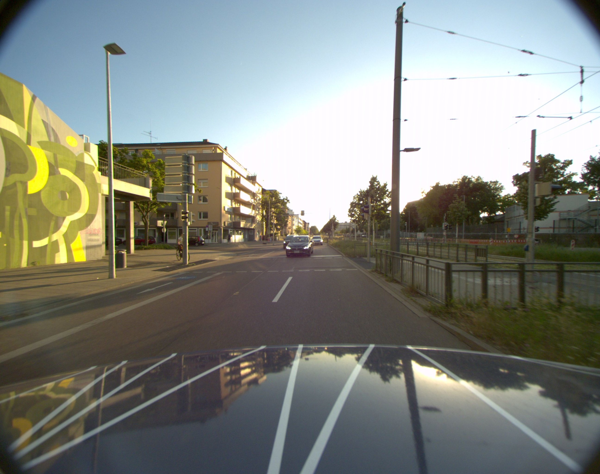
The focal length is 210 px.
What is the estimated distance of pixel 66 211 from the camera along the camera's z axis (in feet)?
36.4

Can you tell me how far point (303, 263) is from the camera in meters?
12.5

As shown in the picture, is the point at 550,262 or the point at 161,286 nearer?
the point at 161,286

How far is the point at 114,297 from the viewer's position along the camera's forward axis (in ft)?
20.5

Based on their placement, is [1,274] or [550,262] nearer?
[1,274]

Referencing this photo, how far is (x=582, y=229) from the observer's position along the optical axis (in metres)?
34.5

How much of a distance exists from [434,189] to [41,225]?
90428 mm

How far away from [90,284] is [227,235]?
3363 cm

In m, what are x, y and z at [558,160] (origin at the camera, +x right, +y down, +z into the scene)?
(65.06, -19.82, 53.23)

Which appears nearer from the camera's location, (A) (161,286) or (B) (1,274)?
(A) (161,286)

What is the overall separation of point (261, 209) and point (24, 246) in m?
45.2

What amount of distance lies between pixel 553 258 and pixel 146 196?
91.9 feet

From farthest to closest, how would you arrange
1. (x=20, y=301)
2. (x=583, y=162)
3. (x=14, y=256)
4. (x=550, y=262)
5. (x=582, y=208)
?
(x=583, y=162), (x=582, y=208), (x=550, y=262), (x=14, y=256), (x=20, y=301)

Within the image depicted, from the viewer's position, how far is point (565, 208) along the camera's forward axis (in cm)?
3613

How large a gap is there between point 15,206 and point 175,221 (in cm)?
2787

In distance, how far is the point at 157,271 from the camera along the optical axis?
34.1ft

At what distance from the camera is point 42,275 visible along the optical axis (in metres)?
8.62

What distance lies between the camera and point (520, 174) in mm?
55303

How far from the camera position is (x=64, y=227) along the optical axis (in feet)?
36.1

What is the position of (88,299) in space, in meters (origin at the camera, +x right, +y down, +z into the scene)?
(-6.17, 1.73, 6.10)

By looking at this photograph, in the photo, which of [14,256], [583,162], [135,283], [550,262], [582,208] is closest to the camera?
[135,283]

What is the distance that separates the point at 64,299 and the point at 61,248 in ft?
25.3

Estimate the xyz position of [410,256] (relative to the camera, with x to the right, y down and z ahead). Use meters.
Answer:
(7.08, 1.13, 13.66)
